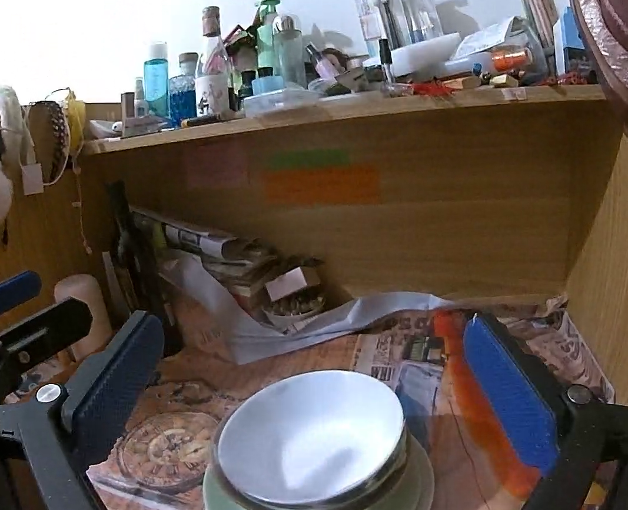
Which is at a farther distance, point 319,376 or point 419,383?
point 419,383

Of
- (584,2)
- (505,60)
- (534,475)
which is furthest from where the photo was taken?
(505,60)

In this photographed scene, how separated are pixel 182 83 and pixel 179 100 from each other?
0.025 metres

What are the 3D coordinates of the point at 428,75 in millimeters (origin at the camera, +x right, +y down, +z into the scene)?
(122, -186, 336)

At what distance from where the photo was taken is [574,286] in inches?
17.31

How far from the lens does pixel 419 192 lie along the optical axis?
541 mm

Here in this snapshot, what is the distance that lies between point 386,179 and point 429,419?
0.358 m

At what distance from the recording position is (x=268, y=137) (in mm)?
595

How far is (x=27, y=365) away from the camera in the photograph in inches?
4.11

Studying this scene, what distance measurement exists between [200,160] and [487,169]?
509 millimetres

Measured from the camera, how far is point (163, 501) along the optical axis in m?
0.267

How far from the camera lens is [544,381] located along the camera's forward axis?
7.1 cm

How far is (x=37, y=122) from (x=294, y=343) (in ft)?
1.743

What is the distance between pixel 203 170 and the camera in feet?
2.164

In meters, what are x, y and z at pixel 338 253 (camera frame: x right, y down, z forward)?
(0.041, -0.002, 0.621)

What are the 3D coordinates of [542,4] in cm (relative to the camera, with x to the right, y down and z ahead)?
(30.6, -31.9, 32.2)

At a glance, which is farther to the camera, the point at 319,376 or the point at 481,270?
the point at 481,270

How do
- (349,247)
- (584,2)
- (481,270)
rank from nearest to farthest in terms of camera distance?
(584,2) < (481,270) < (349,247)

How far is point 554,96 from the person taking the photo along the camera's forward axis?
25.8cm

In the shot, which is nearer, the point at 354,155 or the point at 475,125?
the point at 475,125

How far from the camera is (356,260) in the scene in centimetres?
61.3

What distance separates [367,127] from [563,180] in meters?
0.323

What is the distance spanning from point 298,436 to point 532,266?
444 mm
